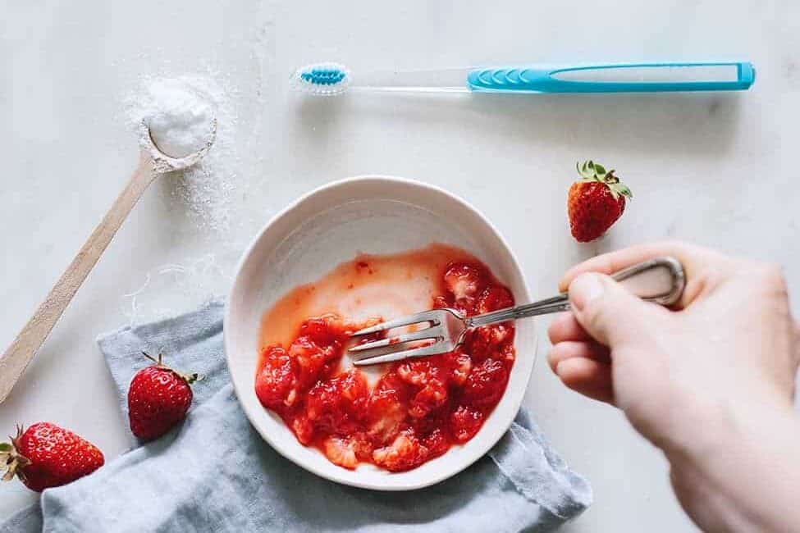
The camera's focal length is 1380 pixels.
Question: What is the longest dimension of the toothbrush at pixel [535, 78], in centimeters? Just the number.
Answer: 19.6

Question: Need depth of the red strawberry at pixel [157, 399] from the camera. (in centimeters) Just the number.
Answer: 55.5

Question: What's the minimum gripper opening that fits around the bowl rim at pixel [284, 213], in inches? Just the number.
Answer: 5.1

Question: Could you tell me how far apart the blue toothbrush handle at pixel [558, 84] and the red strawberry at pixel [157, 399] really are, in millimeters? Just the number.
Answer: 211

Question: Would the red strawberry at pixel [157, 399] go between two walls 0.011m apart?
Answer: Nope.

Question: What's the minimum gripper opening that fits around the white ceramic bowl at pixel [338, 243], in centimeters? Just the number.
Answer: 13.1

